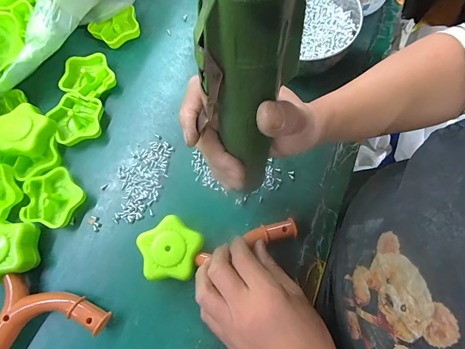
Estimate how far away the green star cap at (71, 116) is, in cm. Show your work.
Edge pixels: (45, 114), (102, 114)
True size ≈ 7.2 cm
Size in pixels = 102 − 45 = 57 px
Focal length ≈ 280 px
Distance from the camera = focal length × true size ÷ size in pixels = 280 × 7.2 ÷ 57 = 35.4 cm
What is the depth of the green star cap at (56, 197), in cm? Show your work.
Edge pixels: (24, 193), (84, 193)
True size ≈ 7.0 cm
Size in pixels = 84 − 24 = 60 px
Distance from the camera = focal length × true size ÷ size in pixels = 280 × 7.0 ÷ 60 = 32.7 cm
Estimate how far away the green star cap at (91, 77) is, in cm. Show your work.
Edge pixels: (58, 81), (116, 81)
True size ≈ 7.8 cm
Size in pixels = 116 − 58 = 58 px
Distance from the camera = focal length × true size ÷ size in pixels = 280 × 7.8 ÷ 58 = 37.7 cm
